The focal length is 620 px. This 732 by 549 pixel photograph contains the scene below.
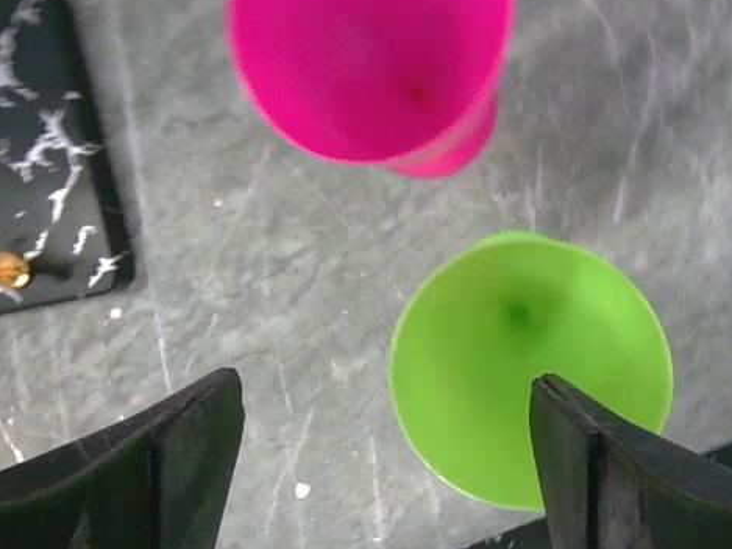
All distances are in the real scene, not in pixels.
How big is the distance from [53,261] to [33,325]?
0.188 ft

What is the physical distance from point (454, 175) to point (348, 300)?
3.66 inches

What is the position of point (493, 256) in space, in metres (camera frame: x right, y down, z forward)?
(0.039, -0.005, 0.184)

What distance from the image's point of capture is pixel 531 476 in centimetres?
19.0

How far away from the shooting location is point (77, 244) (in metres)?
0.369

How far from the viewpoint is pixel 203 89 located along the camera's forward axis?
36.3 cm

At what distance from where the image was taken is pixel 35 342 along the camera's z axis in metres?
0.405

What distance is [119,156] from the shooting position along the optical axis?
14.89 inches

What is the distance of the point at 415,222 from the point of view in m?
0.345

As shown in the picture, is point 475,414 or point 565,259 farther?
point 475,414

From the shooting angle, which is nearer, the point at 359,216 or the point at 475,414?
the point at 475,414

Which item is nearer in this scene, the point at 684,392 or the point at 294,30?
the point at 294,30

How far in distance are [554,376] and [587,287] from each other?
0.056 metres

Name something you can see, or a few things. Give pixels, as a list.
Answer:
- pink glass [367,39]
- green glass [531,359]

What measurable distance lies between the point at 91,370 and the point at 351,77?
26.8 centimetres

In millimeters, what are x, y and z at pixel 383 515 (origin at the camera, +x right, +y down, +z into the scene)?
(10, 148, 368)

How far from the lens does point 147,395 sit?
392 mm

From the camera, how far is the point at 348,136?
0.221 metres
